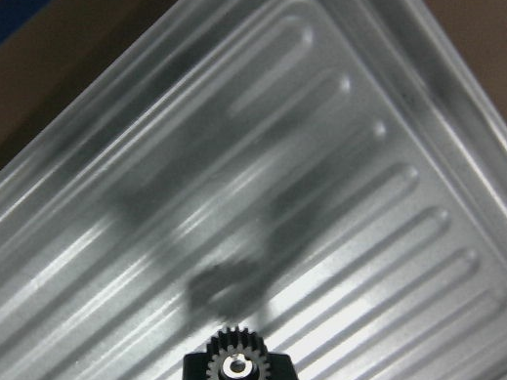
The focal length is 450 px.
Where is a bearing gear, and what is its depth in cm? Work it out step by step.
Location: (238, 366)
Opposite edges: (209, 361), (269, 363)
Span in the image = sqrt((269 - 209)**2 + (363 - 361)**2) = 60 px
Actual span ~ 2.0 cm
Depth = focal length * actual span / span in the image = 450 * 2.0 / 60 = 15.0 cm
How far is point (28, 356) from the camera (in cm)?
17.7
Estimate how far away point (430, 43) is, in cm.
13.6
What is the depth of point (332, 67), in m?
0.148
